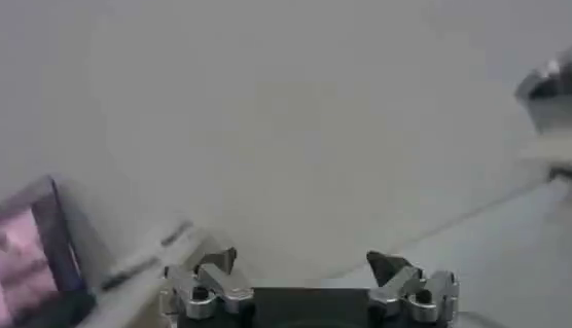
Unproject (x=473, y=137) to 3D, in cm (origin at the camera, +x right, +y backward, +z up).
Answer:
(32.0, -57.8, 4.5)

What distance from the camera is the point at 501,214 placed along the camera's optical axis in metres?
0.52

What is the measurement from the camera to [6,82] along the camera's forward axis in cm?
68.9

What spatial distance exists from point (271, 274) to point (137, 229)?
0.965 ft

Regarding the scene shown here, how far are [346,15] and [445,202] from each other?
36.8cm

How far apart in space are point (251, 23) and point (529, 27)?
1.465 feet

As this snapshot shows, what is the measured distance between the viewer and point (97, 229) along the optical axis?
71.6 cm

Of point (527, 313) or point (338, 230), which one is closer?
point (527, 313)

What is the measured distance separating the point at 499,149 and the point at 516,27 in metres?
0.20

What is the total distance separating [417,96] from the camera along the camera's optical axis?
578 millimetres

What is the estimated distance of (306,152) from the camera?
2.051ft

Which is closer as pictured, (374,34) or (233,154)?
(374,34)

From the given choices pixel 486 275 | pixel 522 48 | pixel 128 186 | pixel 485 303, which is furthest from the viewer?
pixel 128 186

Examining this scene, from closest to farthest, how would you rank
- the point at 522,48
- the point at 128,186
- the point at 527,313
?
the point at 527,313, the point at 522,48, the point at 128,186

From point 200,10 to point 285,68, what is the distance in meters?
0.18

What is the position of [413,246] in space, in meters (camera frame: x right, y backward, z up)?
(0.228, -0.603, -0.148)

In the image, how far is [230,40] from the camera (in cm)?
60.7

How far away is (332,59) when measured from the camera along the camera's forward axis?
1.927 feet

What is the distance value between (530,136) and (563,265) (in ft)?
0.90

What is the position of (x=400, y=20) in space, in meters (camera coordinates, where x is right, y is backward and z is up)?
(0.188, -0.559, 0.236)

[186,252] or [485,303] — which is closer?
[485,303]

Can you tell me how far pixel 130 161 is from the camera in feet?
2.23

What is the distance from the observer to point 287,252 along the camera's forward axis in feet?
2.19
